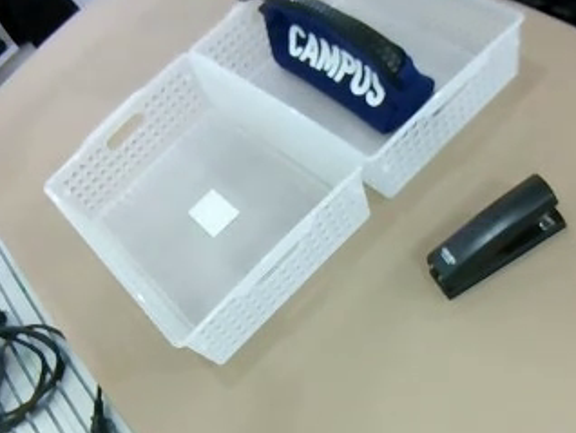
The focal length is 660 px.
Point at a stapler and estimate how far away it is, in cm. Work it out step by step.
Position in the image: (497, 236)
Edges: (433, 277), (556, 196)
Size in pixels = sqrt((556 - 433)^2 + (277 - 196)^2) = 147 px
Physical size ≈ 11.6 cm
Distance from the camera = focal length * physical size / size in pixels = 660 * 11.6 / 147 = 52.1 cm
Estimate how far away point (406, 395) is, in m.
0.506
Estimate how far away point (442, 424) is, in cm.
48.8
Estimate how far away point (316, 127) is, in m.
0.553
